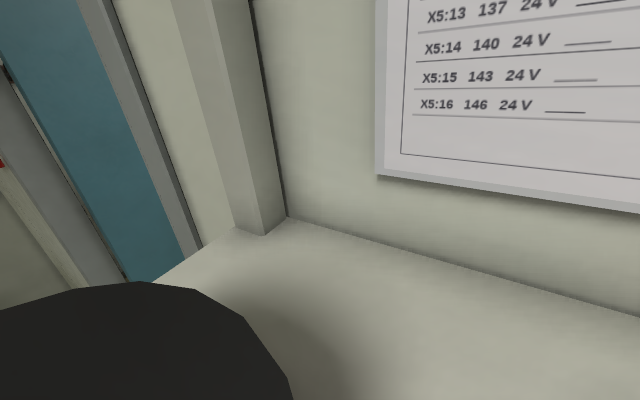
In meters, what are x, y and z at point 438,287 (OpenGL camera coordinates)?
(0.080, -0.059, -0.185)

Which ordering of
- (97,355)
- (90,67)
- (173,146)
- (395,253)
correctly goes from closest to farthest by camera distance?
(97,355) < (395,253) < (173,146) < (90,67)

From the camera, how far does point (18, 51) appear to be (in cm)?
93.7

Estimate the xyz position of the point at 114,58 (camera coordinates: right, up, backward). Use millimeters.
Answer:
(-229, 157, -305)

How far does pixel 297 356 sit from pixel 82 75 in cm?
144.7

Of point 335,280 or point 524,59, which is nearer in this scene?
point 524,59

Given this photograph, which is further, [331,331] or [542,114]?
[331,331]

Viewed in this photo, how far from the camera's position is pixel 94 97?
1.14 meters

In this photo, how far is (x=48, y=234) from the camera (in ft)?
4.62

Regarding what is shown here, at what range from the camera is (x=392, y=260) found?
21.2 centimetres

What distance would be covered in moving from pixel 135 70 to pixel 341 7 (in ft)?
0.87

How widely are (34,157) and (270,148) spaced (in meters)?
1.34

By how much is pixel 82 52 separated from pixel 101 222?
702mm

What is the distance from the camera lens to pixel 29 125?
3.382ft

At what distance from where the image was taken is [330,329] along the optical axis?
16.4 centimetres

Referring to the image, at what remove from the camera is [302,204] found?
26.7 centimetres

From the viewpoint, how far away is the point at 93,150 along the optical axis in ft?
3.82

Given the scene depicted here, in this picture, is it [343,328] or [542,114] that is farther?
[343,328]

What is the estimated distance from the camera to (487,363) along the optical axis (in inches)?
5.49

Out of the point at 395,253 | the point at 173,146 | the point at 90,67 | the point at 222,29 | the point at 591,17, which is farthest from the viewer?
the point at 90,67

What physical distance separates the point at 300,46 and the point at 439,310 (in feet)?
0.65

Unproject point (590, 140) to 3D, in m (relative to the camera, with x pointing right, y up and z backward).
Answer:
(0.122, 0.027, -0.124)

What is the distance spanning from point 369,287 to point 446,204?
78 millimetres
